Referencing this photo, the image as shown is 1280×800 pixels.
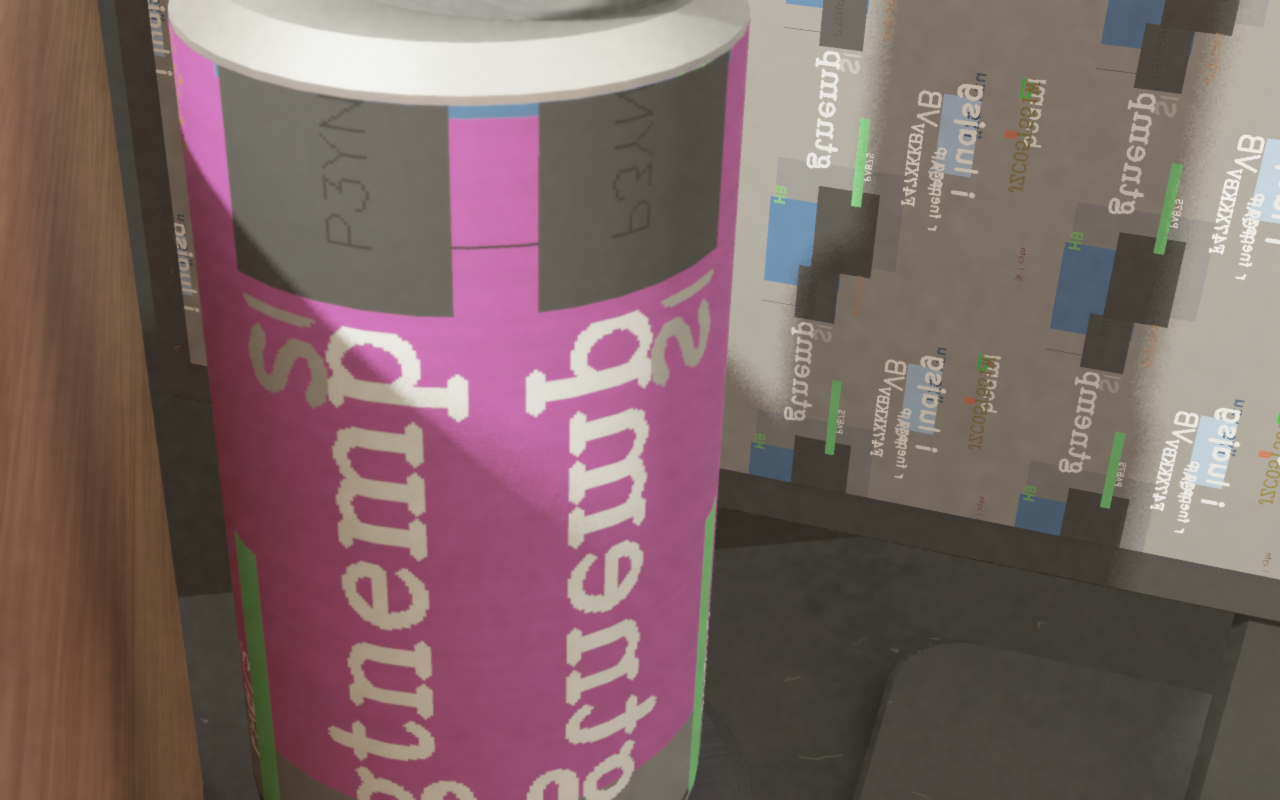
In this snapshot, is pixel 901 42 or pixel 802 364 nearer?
pixel 901 42

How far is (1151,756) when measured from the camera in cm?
45.7

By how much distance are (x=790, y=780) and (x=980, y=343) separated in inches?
6.31

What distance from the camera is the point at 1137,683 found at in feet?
1.586

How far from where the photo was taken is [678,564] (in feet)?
0.696

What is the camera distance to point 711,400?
0.680 feet

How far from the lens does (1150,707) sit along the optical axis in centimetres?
47.5

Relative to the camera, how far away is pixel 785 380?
37.1 cm

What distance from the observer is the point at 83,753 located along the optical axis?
0.599 ft

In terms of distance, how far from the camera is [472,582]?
0.196m

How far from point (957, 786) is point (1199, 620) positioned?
4.99 inches

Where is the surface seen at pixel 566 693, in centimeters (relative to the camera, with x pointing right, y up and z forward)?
(-0.9, -3.6, 20.8)

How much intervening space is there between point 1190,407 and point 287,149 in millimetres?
230

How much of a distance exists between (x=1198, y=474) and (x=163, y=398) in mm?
444

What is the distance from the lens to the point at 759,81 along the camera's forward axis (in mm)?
339

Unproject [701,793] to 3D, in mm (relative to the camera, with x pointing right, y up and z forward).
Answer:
(9, -58, 249)

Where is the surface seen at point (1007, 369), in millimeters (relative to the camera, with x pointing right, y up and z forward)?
(77, 6, 353)

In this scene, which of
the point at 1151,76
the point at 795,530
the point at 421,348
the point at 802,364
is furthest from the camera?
the point at 795,530

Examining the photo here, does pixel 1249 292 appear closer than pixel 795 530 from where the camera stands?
Yes

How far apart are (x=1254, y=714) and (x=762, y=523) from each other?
1.263 ft

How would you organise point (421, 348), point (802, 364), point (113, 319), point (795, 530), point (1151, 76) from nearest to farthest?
point (421, 348) → point (113, 319) → point (1151, 76) → point (802, 364) → point (795, 530)

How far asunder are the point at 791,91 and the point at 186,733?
204 mm

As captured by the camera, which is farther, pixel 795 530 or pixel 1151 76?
pixel 795 530
